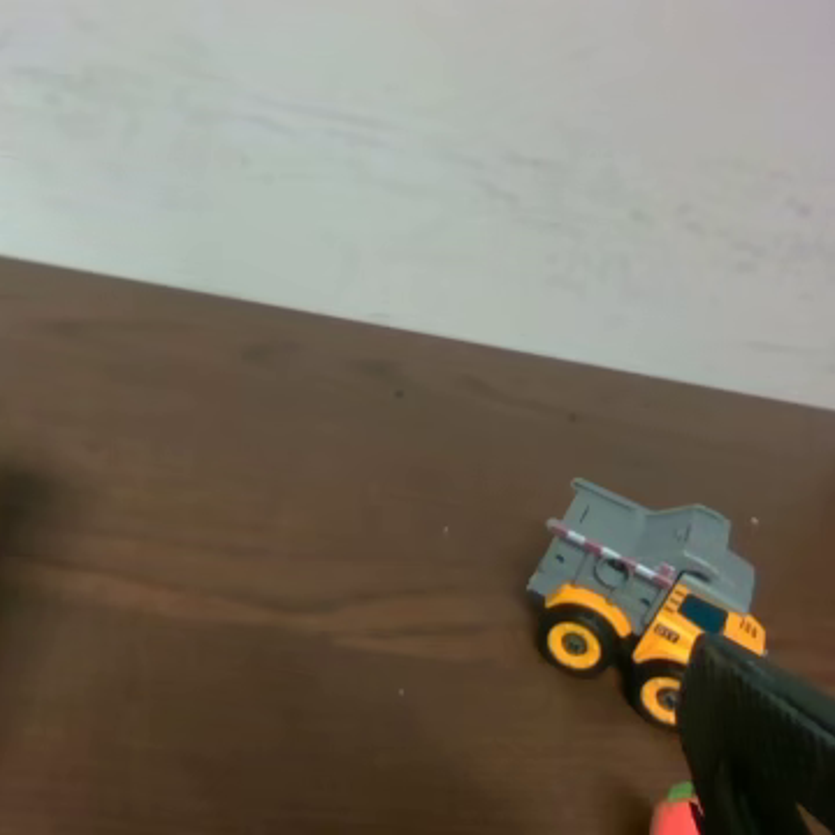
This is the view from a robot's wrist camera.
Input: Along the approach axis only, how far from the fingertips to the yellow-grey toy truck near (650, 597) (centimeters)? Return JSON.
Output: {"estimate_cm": 17.9}
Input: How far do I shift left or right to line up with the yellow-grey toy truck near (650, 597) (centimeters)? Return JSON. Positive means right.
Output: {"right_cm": 14.0}
